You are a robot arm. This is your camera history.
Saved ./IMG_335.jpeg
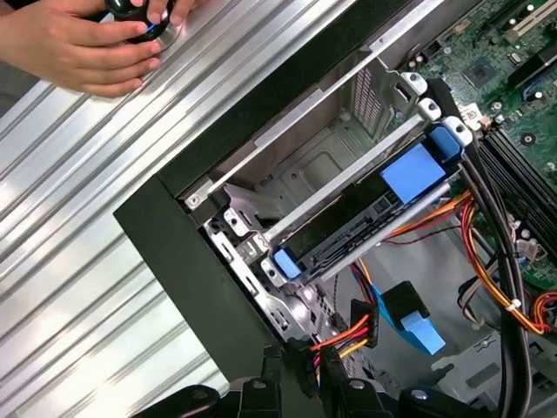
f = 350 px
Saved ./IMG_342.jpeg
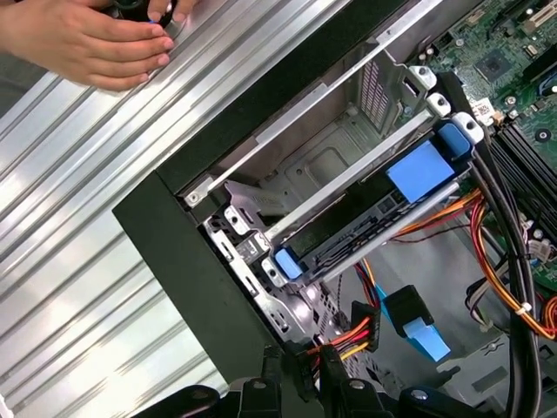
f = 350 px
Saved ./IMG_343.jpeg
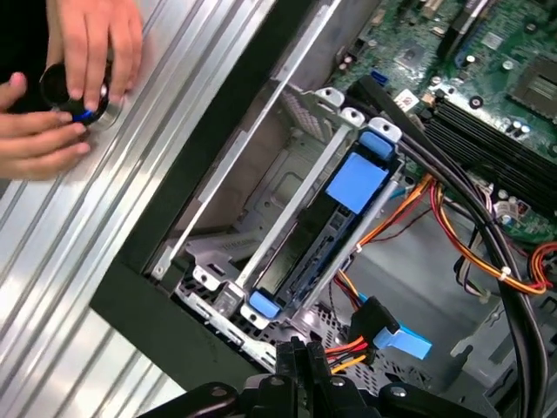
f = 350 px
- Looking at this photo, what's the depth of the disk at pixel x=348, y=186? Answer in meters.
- 0.180 meters.
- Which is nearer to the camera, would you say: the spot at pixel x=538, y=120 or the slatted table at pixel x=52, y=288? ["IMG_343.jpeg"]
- The spot at pixel x=538, y=120.
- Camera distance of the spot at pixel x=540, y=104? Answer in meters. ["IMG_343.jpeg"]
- 0.285 meters.
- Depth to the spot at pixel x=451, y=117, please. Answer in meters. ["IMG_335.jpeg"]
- 0.174 meters.
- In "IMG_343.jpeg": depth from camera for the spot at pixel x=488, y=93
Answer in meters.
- 0.294 meters.
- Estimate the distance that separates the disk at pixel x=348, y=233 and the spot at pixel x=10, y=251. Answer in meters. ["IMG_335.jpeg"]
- 0.418 meters.
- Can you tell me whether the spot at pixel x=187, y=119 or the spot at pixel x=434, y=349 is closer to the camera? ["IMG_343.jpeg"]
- The spot at pixel x=434, y=349.
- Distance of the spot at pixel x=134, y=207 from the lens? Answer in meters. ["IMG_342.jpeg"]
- 0.186 meters.
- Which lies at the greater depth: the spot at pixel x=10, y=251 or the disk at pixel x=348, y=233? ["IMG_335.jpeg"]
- The spot at pixel x=10, y=251.
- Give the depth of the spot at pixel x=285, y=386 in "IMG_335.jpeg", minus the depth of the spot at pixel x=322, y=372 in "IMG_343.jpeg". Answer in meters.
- 0.055 meters.
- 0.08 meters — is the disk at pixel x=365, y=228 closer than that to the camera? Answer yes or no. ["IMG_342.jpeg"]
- No.
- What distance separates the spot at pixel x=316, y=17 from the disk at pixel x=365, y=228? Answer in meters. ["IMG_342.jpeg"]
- 0.256 meters.
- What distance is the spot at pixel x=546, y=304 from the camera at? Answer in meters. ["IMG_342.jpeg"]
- 0.256 meters.
